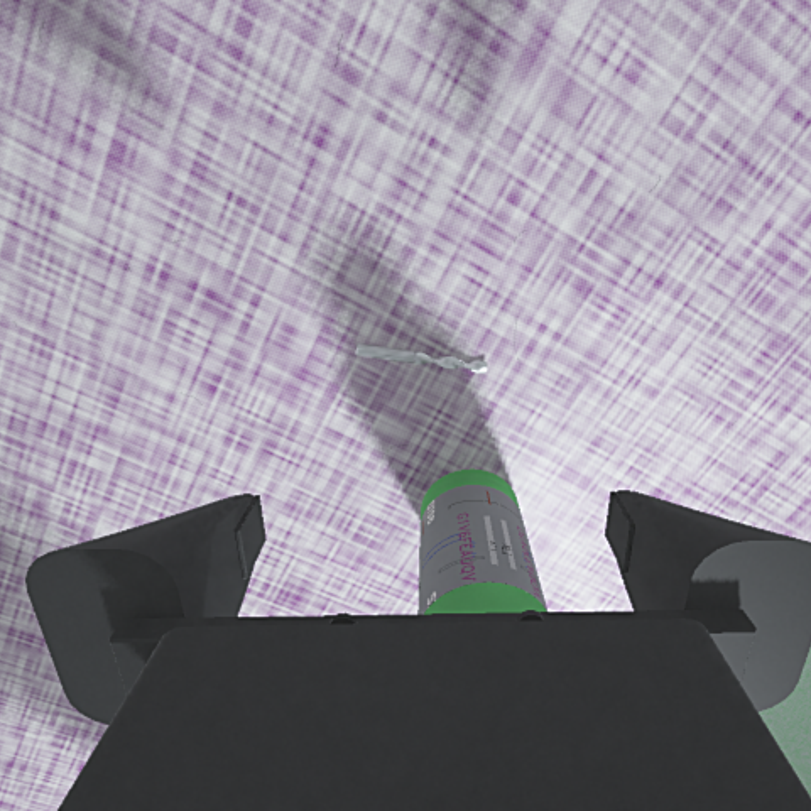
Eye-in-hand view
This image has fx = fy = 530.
Operator: Which vertical adjustment, up or down in the camera picture, aims the jaws straight at the drill bit seen at (416, 357)?
Robot: Up.
Operator: Give me the side offset to the drill bit seen at (416, 357), measured from the fingertips. (Unit: inches)
Robot: Left 0.3 inches.
Operator: Nearest to the fingers out of point (31, 365) and point (524, 435)?
Robot: Point (524, 435).
Operator: Is the gripper going to be short of the drill bit seen at (416, 357) even after moving 2 inches in the direction it points?
Robot: Yes.
